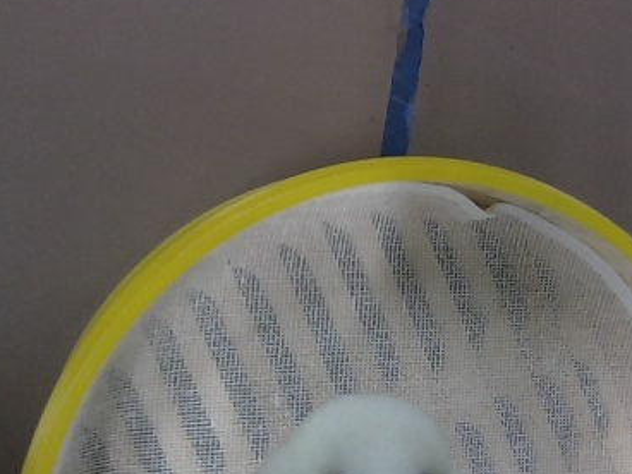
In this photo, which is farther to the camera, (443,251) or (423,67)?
(423,67)

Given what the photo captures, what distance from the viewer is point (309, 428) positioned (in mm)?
170

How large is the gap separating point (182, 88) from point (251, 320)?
85 mm

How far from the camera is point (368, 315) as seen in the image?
0.800 feet

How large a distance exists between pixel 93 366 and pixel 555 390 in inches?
5.71

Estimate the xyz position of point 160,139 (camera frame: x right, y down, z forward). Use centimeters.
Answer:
(-5.2, -3.2, 26.6)

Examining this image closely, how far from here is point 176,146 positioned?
0.875 feet

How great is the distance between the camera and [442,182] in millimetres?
229

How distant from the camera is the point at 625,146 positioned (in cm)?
30.5

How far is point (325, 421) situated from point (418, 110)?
149 mm

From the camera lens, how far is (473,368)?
0.834ft

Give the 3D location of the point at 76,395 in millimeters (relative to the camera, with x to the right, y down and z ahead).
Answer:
(-61, 40, 201)

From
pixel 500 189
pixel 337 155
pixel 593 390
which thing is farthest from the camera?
pixel 337 155

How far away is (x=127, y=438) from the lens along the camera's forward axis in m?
0.228

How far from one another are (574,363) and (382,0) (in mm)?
141

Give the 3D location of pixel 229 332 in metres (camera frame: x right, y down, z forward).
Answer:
(-0.026, 0.028, 0.234)

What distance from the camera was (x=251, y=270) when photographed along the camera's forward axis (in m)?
0.232

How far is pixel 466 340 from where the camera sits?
0.829ft

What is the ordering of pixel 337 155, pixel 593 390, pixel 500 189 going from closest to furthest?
pixel 500 189 → pixel 593 390 → pixel 337 155

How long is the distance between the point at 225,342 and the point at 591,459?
12.4 centimetres

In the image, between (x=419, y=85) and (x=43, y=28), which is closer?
(x=43, y=28)

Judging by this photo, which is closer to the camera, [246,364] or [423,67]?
[246,364]

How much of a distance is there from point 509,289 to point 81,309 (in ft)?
0.451
